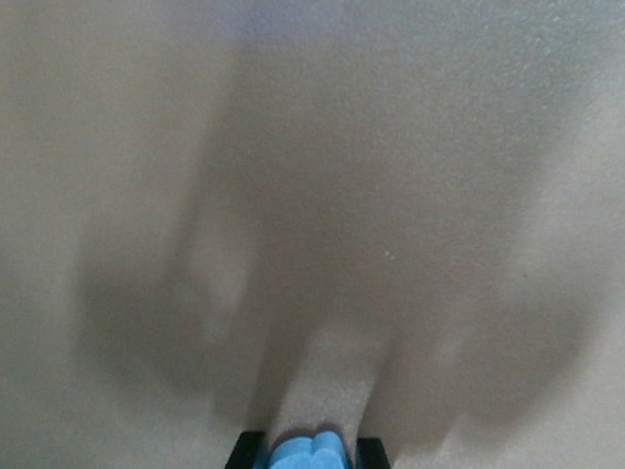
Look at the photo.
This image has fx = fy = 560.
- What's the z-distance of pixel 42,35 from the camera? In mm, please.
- About 146 mm.
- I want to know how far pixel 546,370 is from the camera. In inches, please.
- About 5.5 in.
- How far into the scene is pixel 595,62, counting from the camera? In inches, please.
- About 5.1 in.
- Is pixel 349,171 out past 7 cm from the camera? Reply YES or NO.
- YES.
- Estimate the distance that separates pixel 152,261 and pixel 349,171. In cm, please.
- About 5.8 cm.
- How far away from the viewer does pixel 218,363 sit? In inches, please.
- About 6.0 in.
